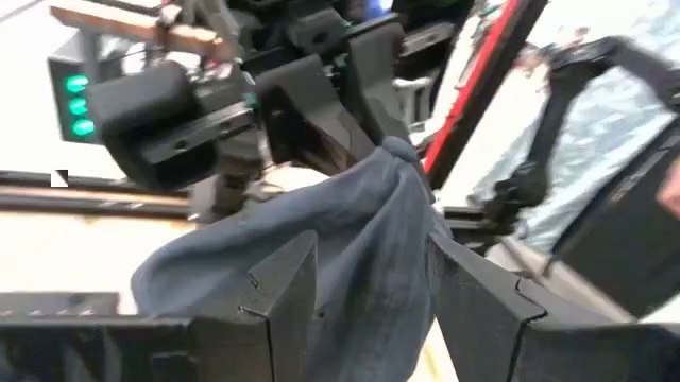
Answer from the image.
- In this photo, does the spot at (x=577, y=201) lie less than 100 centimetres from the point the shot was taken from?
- no
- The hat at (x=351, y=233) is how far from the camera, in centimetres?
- about 12.9 centimetres
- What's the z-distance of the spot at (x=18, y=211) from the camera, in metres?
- about 0.483 metres
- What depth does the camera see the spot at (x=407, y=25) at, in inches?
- about 7.4 inches
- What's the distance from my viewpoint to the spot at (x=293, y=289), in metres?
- about 0.072 metres
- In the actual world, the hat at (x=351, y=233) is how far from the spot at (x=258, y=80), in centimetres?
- about 7.0 centimetres
